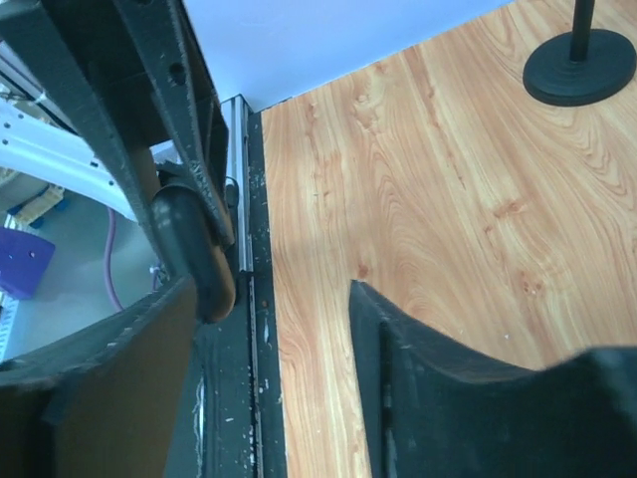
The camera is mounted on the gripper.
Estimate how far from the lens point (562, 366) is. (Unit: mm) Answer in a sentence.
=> Measured from the camera, point (562, 366) is 41 mm away.
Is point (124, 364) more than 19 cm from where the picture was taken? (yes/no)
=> no
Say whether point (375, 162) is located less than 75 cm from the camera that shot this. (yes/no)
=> yes
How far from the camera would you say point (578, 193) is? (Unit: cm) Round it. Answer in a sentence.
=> The estimated depth of point (578, 193) from the camera is 45 cm.
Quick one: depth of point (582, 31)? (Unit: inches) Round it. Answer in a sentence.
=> Relative to the camera, point (582, 31) sits at a depth of 19 in.
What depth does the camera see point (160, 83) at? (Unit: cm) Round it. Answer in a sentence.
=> Relative to the camera, point (160, 83) sits at a depth of 18 cm.
